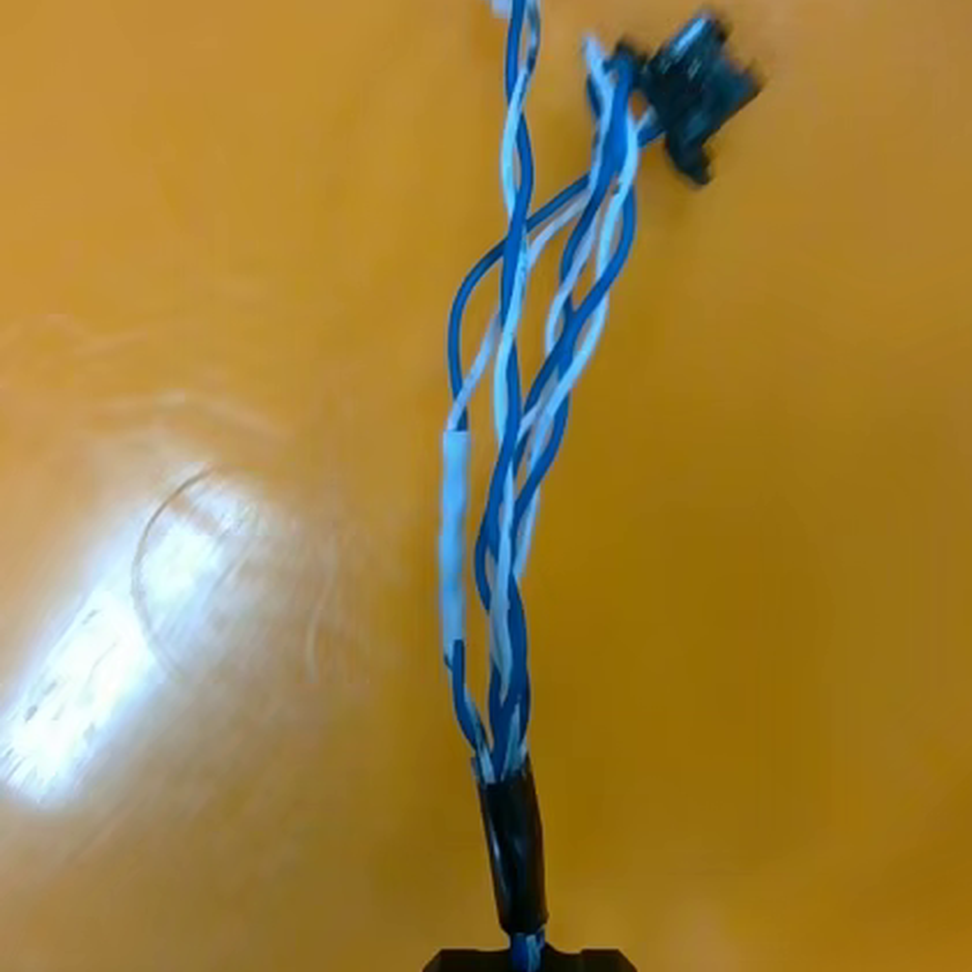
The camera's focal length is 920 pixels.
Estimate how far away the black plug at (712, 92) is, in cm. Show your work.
Actual size ~ 1.1 cm
Edges: (658, 127), (752, 68)
Size in pixels = sqrt((752 - 658)**2 + (127 - 68)**2) = 111 px
Depth = focal length * actual size / size in pixels = 920 * 1.1 / 111 = 9.1 cm
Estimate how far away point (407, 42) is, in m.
0.094
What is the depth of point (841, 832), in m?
0.119
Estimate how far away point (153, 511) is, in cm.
10.9
